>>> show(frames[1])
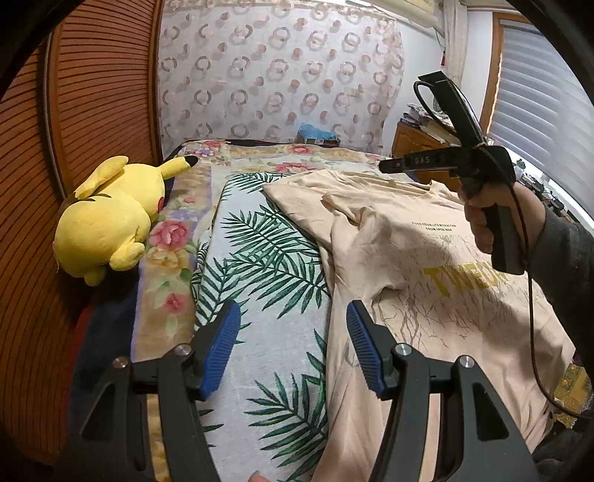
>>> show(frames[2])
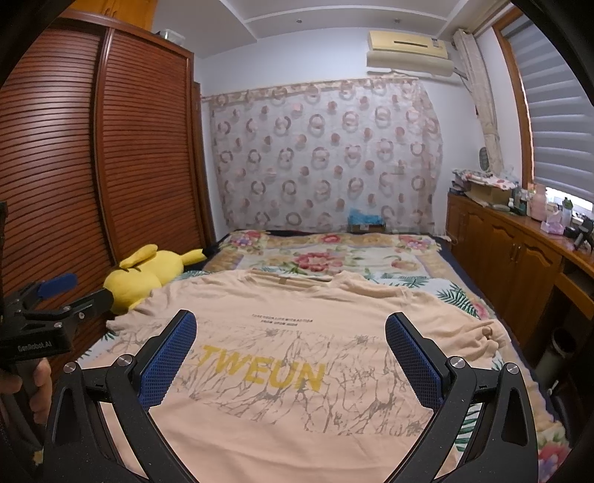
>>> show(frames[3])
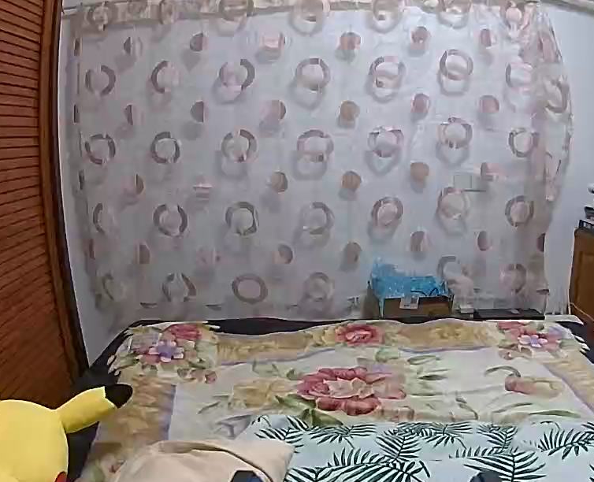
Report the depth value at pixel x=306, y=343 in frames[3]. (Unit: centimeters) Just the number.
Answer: 140.8
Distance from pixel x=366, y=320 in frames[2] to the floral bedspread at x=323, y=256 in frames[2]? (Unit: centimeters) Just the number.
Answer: 93.8
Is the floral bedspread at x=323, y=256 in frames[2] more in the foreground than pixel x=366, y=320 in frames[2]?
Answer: no
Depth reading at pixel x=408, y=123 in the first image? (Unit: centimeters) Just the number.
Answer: 184.3
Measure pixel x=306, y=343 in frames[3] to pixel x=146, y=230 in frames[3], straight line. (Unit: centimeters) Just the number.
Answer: 109.2
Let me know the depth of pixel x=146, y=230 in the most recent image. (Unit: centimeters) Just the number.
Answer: 214.9
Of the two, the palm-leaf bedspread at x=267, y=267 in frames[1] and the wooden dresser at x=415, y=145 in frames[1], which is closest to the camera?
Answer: palm-leaf bedspread
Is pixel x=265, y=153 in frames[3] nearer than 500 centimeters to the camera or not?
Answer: yes
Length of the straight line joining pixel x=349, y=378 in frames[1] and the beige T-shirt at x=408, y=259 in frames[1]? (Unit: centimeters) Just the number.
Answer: 15.9
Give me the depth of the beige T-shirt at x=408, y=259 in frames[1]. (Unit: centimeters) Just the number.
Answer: 23.9
